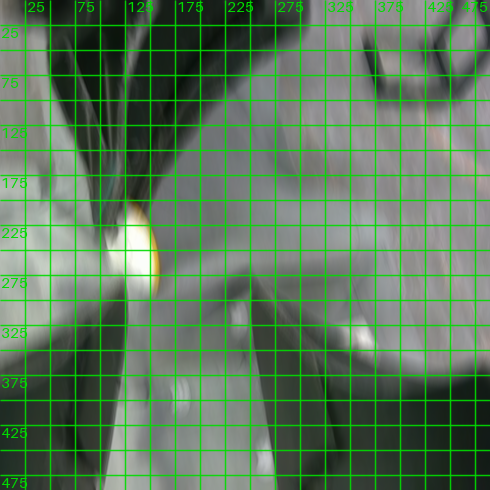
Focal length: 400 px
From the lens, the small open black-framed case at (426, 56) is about 38.6 centimeters away.
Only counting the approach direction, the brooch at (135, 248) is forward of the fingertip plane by 3.4 centimeters.
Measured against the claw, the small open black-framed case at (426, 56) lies right.
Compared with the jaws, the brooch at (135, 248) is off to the left.
